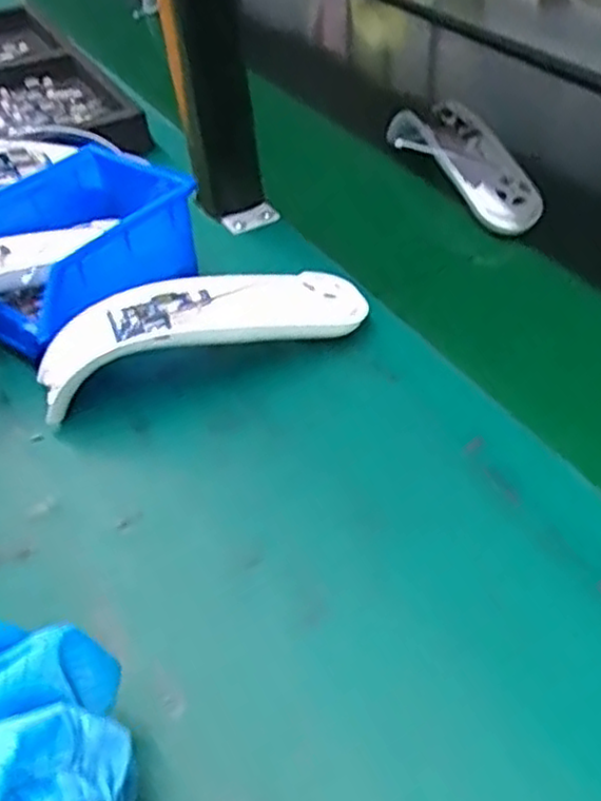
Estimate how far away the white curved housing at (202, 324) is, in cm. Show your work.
Opposite edges: (38, 382), (351, 282)
True size ≈ 19.8 cm
Size in the image = √((351 − 38)² + (382 − 282)²) = 329 px
Focal length ≈ 760 px
Depth = focal length × true size / size in the image = 760 × 19.8 / 329 = 45.7 cm
